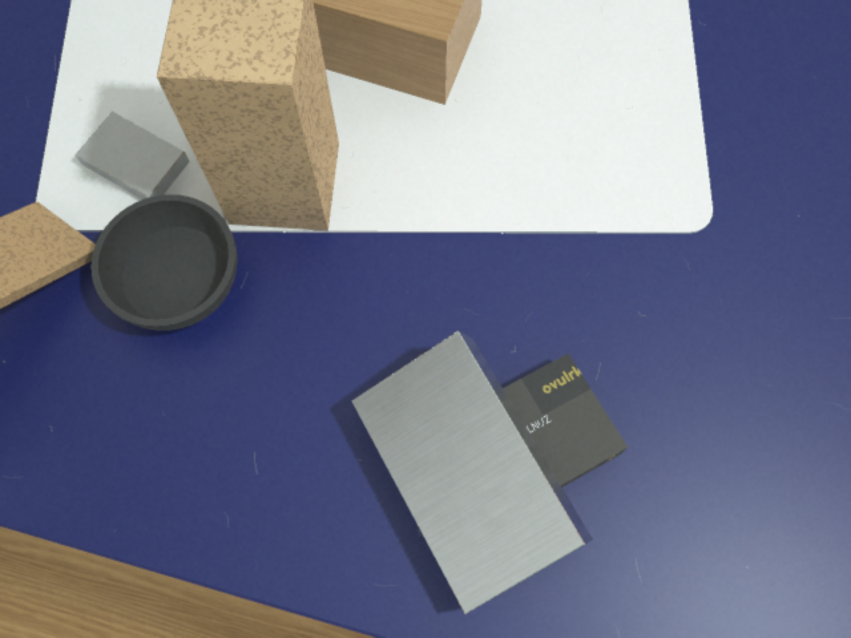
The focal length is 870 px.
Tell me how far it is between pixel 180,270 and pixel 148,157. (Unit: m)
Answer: About 0.085 metres.
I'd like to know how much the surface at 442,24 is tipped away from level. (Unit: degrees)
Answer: About 0 degrees.
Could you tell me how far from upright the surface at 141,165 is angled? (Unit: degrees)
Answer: About 90 degrees.
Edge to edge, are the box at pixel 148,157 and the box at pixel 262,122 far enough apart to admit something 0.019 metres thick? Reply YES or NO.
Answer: YES.
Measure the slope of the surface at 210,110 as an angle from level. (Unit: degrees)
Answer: About 90 degrees.
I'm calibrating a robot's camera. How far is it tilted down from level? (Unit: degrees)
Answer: About 70 degrees.
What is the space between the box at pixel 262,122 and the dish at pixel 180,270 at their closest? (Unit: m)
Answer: About 0.004 metres.
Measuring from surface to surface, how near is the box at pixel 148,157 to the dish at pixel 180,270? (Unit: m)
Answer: About 0.012 metres.
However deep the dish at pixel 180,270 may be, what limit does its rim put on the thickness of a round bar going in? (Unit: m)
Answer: About 0.082 metres.
